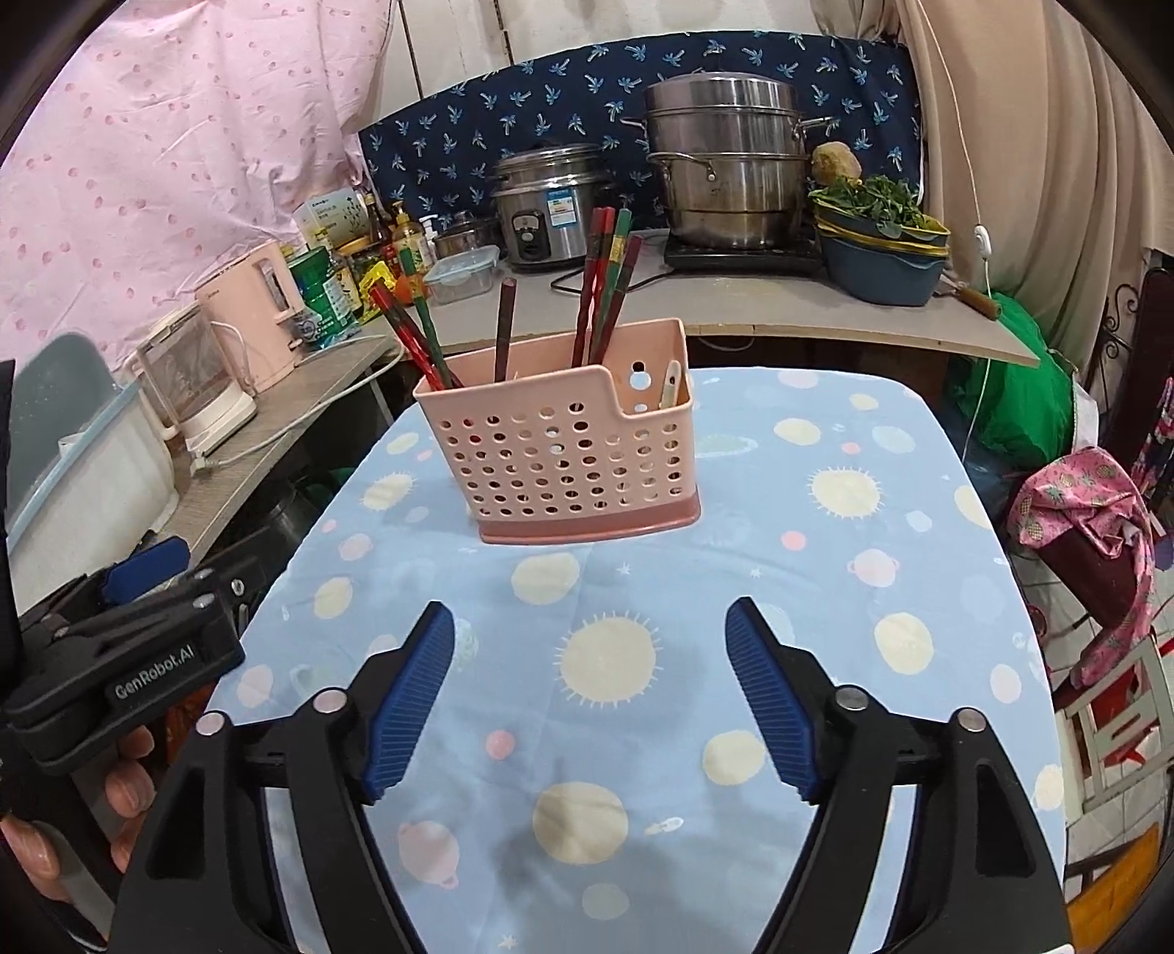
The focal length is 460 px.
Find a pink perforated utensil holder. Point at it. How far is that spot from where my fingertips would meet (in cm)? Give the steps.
Where the fingertips would meet: at (593, 618), depth ≈ 12.9 cm
Pink perforated utensil holder: at (560, 452), depth ≈ 31.0 cm
Ahead = object depth - fingertip depth = 31.0 - 12.9 = 18.1 cm
Right of the fingertips ≈ -2.2 cm
Down from the fingertips ≈ -6.4 cm
Straight-line distance = √(ahead² + right² + down²) = √(18.1² + (-2.2)² + (-6.4)²) = 19.3 cm
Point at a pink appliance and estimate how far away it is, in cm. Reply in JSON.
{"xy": [254, 296], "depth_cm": 57.0}
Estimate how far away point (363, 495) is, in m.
0.471
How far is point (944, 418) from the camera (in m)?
0.687
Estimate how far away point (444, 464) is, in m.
0.484
